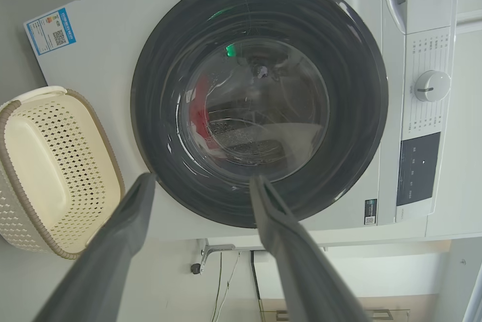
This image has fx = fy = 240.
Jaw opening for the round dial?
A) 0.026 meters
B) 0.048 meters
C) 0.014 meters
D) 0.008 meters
B) 0.048 meters
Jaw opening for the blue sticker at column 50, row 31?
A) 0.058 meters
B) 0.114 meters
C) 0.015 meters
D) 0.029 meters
A) 0.058 meters
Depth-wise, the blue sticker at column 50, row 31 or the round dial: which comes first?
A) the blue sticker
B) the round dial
B) the round dial
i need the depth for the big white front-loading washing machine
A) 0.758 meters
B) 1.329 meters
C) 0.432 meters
C) 0.432 meters
